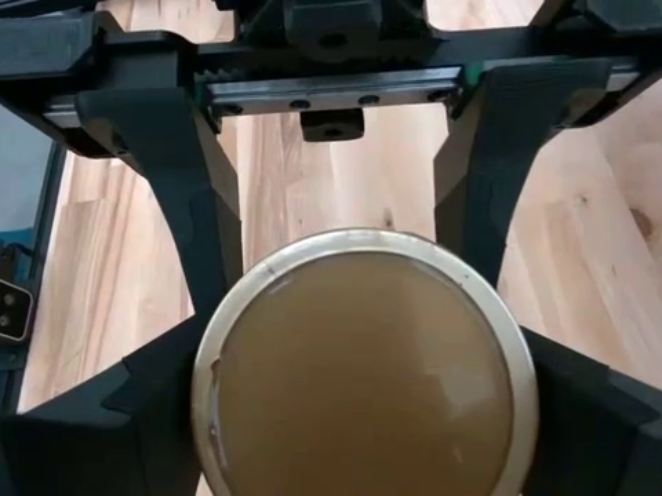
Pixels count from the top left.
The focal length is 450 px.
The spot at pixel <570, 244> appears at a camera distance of 13.6 inches.
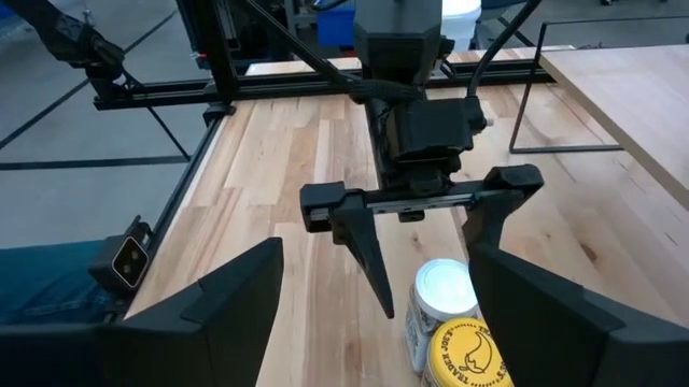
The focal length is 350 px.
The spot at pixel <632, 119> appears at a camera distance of 12.1 inches.
